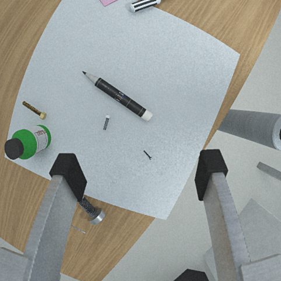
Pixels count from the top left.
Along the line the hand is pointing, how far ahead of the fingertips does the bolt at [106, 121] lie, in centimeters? 19.4 centimeters
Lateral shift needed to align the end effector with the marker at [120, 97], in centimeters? left by 4.5 centimeters
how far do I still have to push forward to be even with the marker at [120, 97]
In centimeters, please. 20.6 centimeters
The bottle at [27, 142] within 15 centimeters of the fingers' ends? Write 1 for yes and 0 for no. 0
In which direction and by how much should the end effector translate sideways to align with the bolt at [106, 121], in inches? left by 2.8 inches
